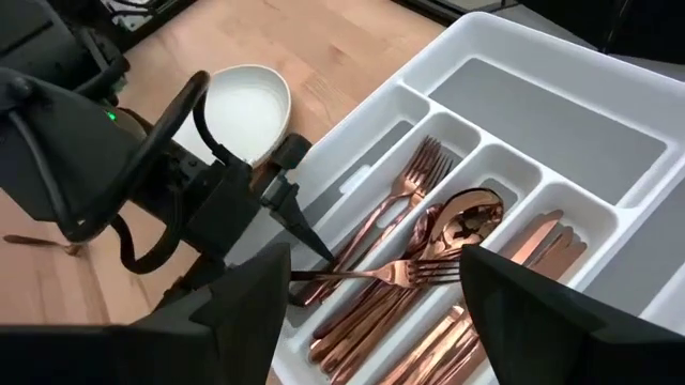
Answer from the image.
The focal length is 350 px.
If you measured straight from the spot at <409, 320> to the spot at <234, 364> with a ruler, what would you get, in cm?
Around 21.5 centimeters.

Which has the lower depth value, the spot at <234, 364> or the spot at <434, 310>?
The spot at <234, 364>.

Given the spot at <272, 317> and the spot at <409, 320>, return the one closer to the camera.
The spot at <272, 317>.

